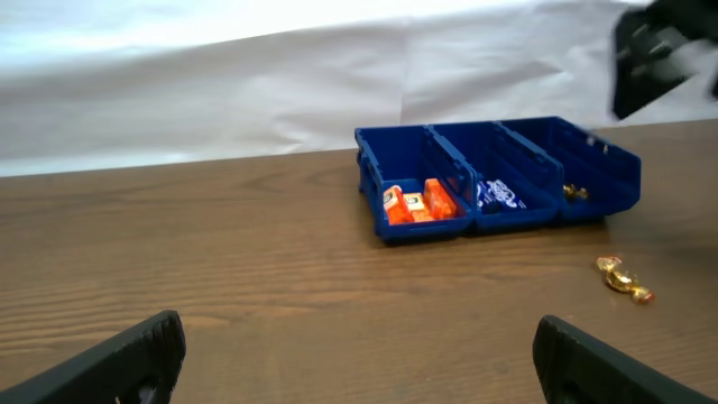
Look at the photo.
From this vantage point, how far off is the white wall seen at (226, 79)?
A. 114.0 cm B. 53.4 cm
B

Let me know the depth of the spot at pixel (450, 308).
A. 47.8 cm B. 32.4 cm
B

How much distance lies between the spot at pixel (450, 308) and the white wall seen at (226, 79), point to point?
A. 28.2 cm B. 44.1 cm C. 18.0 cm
B

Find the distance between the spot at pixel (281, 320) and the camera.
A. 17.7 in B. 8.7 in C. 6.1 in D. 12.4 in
D

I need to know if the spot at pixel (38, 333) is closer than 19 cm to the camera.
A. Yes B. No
B

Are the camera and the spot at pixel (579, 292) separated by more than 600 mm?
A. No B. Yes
A

